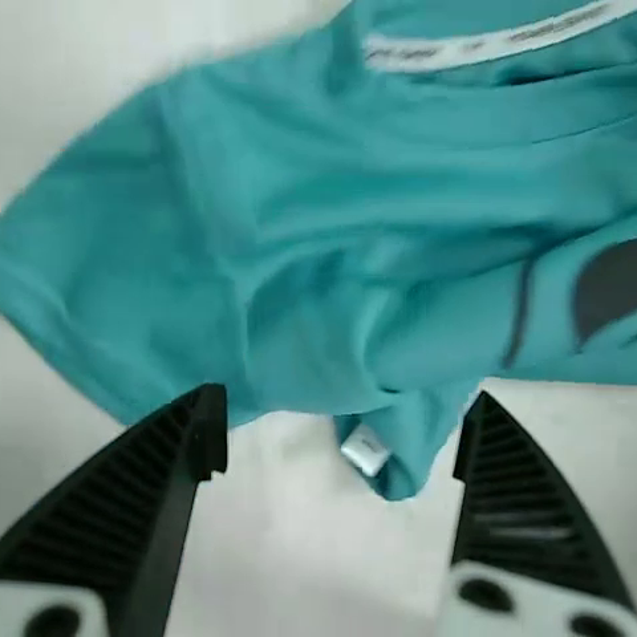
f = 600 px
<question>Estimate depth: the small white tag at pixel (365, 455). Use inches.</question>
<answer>9.5 inches.</answer>
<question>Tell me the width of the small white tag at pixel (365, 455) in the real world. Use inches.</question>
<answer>0.8 inches.</answer>
